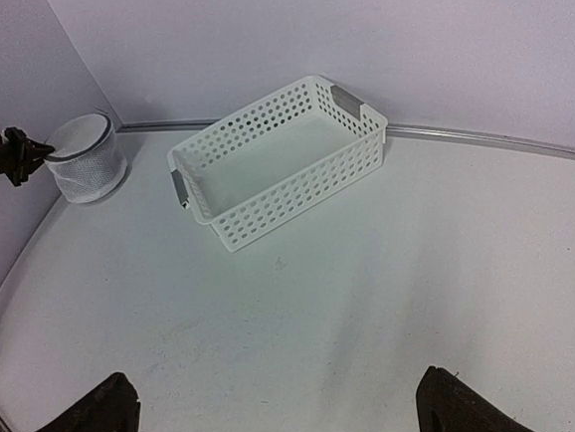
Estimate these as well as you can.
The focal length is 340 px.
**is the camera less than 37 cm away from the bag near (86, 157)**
No

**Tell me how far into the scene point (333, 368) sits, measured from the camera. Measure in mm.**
Around 347 mm

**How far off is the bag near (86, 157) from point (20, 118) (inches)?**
Around 9.7 in

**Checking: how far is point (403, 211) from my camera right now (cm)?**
Around 45.3 cm

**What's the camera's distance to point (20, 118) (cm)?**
Around 60.1 cm

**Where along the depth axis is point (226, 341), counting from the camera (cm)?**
Around 39.7 cm

